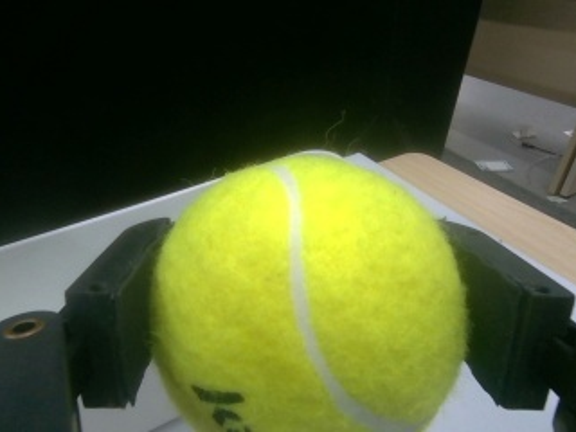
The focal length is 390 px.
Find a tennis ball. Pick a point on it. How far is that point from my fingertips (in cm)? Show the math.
Where the fingertips would meet: at (294, 238), depth ≈ 11.2 cm
Tennis ball: at (308, 310), depth ≈ 6.1 cm
Ahead = object depth − fingertip depth = 6.1 − 11.2 = -5.1 cm
Right of the fingertips ≈ -0.2 cm
Down from the fingertips ≈ 0.8 cm
Total distance = √(ahead² + right² + down²) = √((-5.1)² + (-0.2)² + 0.8²) = 5.2 cm
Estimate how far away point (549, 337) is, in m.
0.067
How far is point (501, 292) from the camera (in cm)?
7.2
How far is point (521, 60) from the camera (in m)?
1.498
